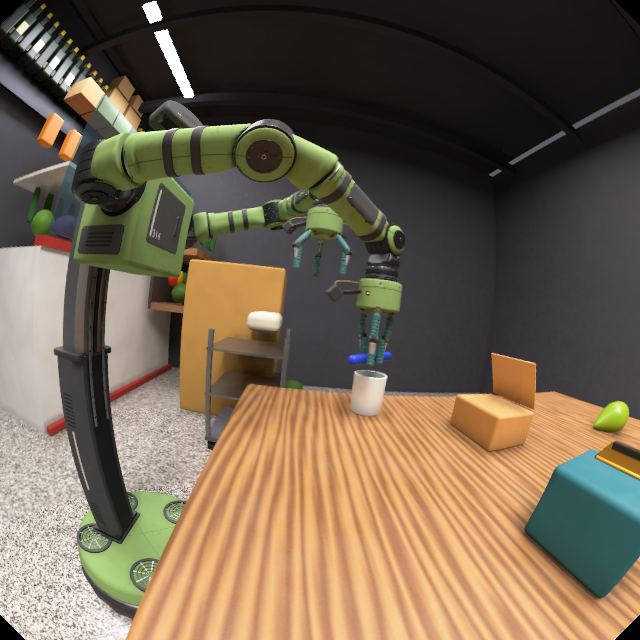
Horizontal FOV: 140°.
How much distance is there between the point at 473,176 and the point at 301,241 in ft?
15.779

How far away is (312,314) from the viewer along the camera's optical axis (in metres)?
3.461

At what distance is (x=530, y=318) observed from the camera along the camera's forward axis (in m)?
2.919

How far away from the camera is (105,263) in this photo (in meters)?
0.374

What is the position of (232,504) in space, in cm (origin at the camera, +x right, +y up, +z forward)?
(-8.9, -18.8, 21.1)

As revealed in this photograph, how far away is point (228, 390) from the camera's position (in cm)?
165.5

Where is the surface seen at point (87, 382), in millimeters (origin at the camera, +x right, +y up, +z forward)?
(-578, -155, 458)

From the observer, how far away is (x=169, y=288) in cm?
277.7

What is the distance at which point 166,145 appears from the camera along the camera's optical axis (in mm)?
269

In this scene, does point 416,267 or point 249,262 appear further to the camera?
point 416,267

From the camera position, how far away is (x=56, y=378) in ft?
3.730

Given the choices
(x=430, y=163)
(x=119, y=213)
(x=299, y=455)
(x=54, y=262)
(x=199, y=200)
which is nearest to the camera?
(x=299, y=455)

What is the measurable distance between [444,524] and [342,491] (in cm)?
12.5

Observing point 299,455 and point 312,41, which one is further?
point 312,41

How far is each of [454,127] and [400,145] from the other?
972 millimetres

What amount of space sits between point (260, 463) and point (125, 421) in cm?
203.0

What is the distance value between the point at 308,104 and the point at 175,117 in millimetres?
3077

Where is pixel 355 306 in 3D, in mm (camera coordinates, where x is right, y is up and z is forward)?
(480, 182, 3518)

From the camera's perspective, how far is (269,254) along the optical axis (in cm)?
335.9

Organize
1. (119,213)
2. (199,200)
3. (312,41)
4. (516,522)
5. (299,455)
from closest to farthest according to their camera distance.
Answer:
(516,522), (299,455), (119,213), (312,41), (199,200)

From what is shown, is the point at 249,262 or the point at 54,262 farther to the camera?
the point at 249,262

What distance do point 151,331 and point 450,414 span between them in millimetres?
3116

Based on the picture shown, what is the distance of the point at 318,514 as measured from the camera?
217mm
